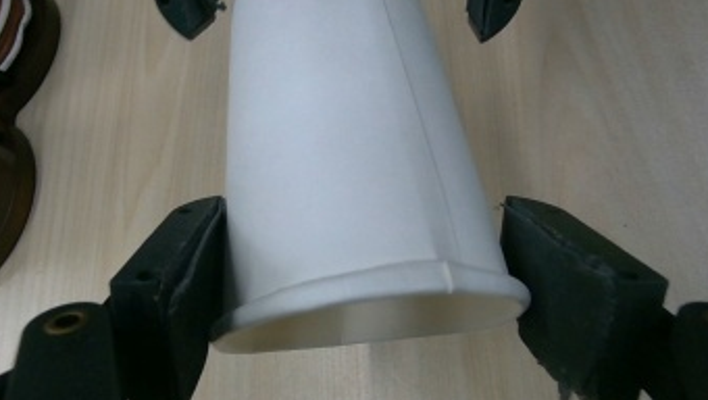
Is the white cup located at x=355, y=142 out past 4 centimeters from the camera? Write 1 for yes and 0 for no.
1
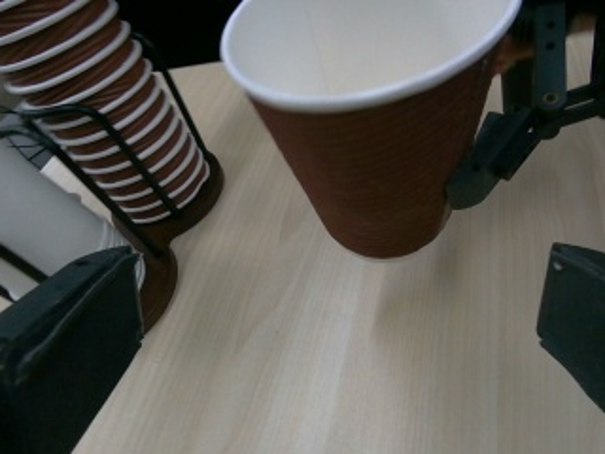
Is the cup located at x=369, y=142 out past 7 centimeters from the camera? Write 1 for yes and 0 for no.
1
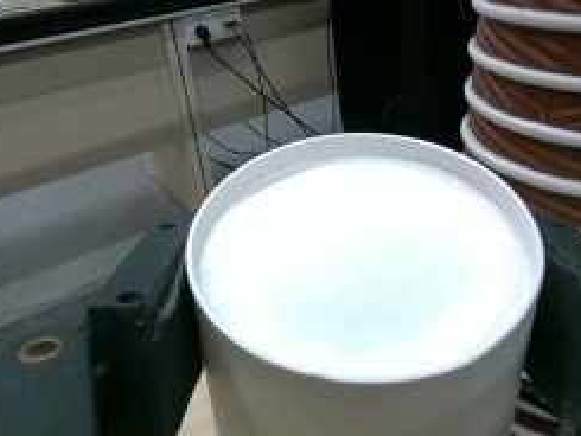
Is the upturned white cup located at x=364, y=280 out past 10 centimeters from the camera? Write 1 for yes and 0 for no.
0
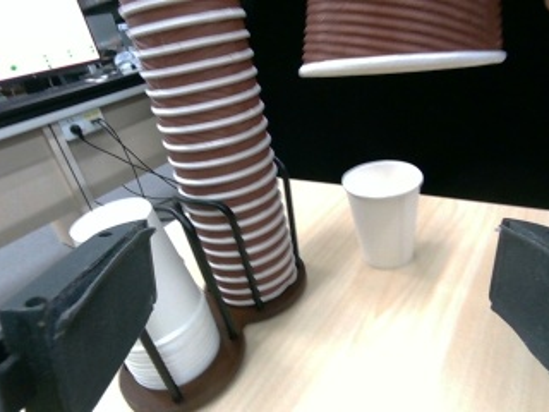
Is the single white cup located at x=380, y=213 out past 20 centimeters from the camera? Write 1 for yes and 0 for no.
1
